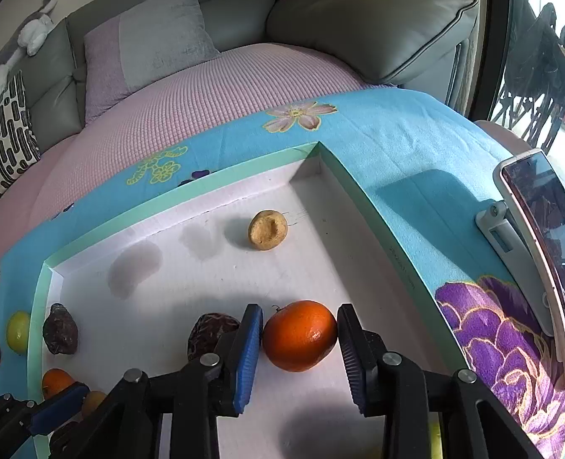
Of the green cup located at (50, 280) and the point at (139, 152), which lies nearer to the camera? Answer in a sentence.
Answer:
I don't see a green cup.
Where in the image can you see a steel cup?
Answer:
I don't see a steel cup.
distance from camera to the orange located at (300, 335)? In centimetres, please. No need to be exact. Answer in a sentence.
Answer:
It's 10 centimeters away.
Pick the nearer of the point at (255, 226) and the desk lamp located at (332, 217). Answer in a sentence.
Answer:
I can't tell, because I don't see any desk lamp.
